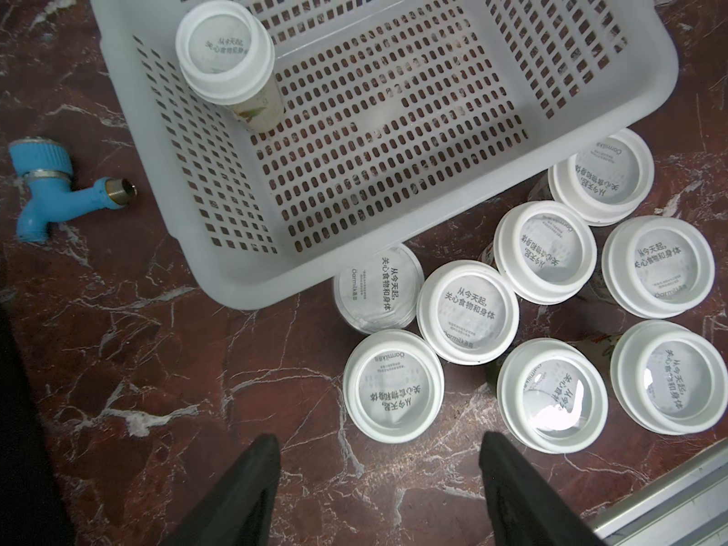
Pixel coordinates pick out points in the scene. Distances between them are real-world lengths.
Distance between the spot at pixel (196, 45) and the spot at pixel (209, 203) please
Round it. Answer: Roughly 0.12 m.
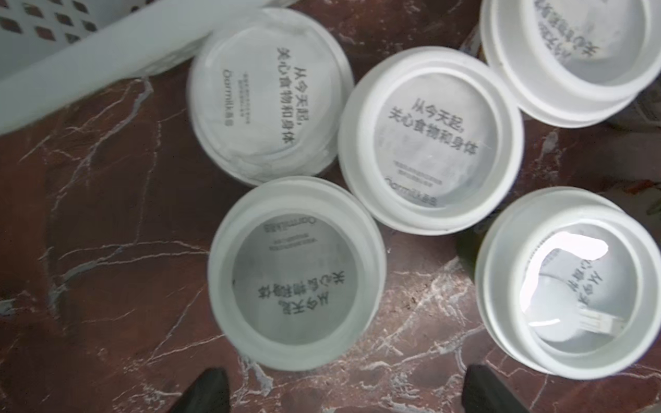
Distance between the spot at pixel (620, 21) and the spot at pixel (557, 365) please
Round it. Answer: Roughly 0.13 m.
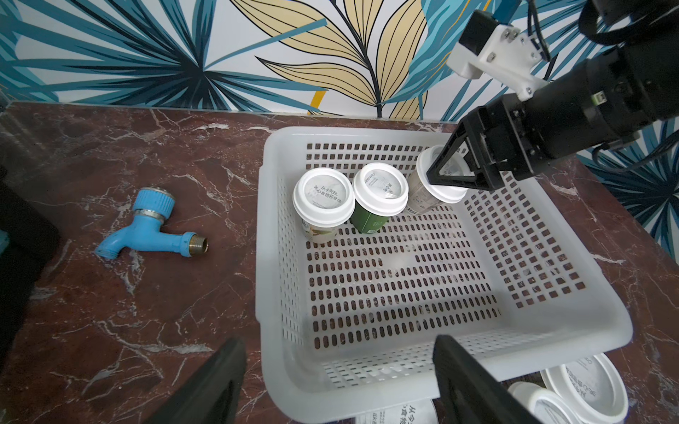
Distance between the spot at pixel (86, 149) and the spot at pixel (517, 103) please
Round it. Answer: Roughly 0.53 m.
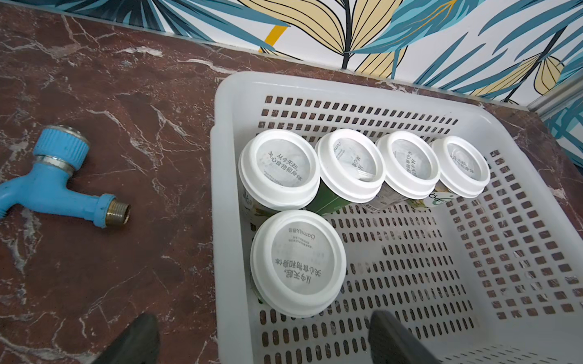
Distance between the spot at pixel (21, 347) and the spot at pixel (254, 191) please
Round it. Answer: Roughly 0.20 m.
